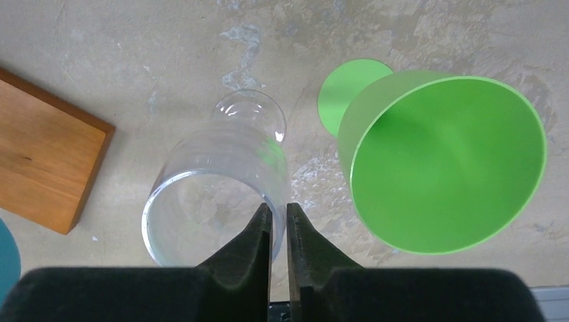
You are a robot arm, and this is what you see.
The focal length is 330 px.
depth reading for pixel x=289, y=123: 30.4 cm
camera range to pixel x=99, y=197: 32.6 cm
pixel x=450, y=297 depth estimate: 3.2 cm
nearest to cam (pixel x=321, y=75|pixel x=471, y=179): pixel x=471, y=179
